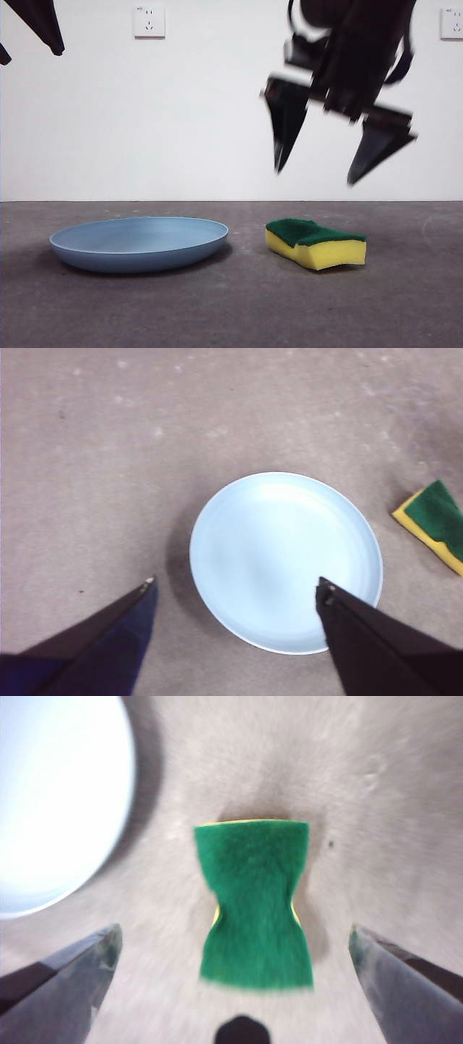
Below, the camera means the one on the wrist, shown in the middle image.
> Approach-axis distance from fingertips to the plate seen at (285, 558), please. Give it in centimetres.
21.6 centimetres
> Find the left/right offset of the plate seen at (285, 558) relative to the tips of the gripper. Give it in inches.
2.2 inches right
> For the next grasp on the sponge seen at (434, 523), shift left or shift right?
right
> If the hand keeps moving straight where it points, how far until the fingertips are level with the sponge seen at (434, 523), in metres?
0.237 metres
